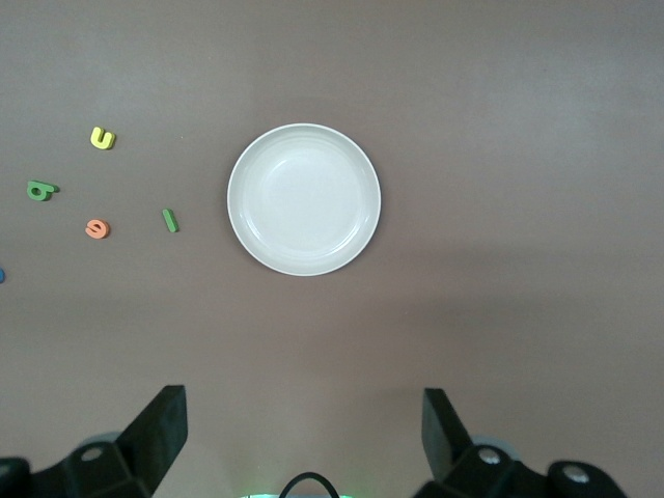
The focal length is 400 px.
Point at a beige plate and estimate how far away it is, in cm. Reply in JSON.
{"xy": [303, 200], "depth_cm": 54.2}
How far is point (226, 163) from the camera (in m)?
0.53
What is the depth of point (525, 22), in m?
0.51
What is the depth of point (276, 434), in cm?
62.8
